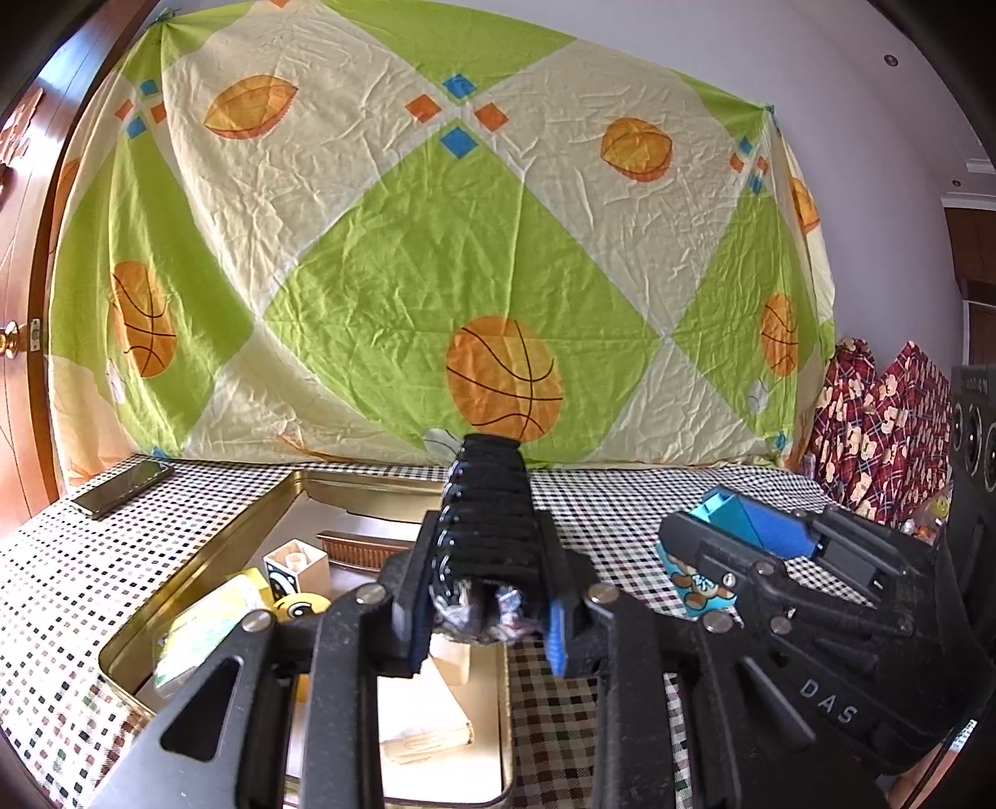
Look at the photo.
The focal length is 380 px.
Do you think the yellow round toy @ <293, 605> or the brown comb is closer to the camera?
the yellow round toy

